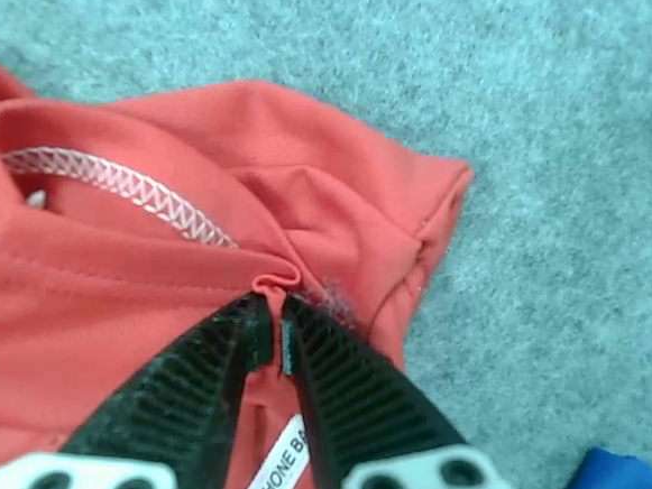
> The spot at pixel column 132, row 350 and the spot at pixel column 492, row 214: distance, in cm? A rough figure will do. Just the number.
10
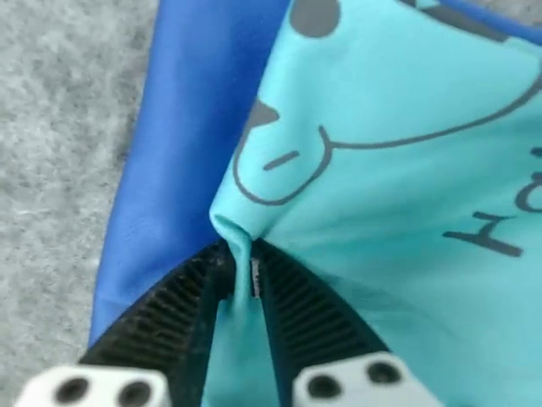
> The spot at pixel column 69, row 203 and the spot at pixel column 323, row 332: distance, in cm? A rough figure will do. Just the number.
9
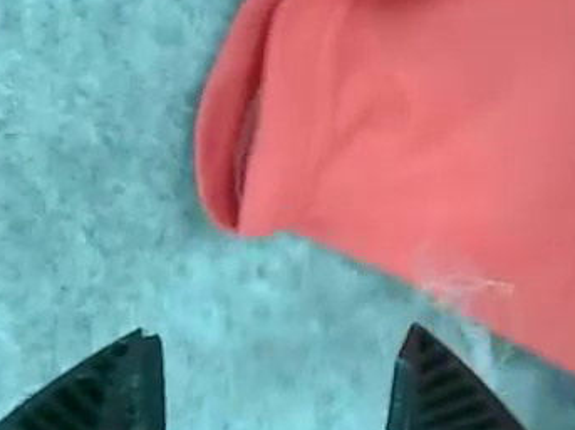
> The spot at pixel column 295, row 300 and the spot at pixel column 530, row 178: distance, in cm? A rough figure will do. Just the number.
6
